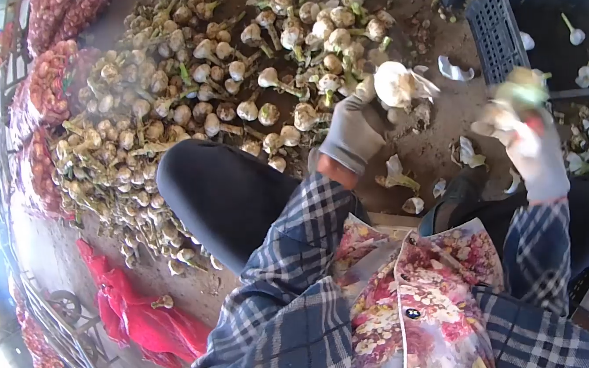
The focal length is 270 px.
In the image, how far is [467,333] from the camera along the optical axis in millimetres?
183

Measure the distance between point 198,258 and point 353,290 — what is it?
734 millimetres

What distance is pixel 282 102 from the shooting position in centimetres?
72.2

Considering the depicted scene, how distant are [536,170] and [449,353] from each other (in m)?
0.231

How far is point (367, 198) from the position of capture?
687 mm

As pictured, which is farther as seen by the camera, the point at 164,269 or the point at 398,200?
the point at 164,269

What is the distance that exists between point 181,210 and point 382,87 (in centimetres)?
32.9

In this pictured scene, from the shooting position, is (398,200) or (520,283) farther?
(398,200)

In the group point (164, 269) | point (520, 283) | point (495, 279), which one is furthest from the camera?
point (164, 269)

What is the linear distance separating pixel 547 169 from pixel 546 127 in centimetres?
5.0

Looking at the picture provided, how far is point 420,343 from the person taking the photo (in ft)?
0.594

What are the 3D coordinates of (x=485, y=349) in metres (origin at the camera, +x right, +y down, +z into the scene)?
(0.160, 0.157, 0.168)

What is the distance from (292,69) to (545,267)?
0.713m

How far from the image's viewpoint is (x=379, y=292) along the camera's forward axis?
308mm

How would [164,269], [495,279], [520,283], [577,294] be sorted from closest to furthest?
[520,283]
[495,279]
[577,294]
[164,269]

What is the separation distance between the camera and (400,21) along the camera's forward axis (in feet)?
1.942

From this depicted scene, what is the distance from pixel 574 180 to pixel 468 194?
0.924 ft

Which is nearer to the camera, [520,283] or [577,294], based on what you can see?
[520,283]

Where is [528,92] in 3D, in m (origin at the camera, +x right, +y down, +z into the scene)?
(0.246, -0.099, 0.200)

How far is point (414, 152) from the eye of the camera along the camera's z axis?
63.9 centimetres

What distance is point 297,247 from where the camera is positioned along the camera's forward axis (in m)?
0.338

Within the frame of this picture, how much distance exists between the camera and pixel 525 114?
20.8 centimetres

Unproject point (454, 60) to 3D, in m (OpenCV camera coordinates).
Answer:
(0.406, -0.327, 0.567)
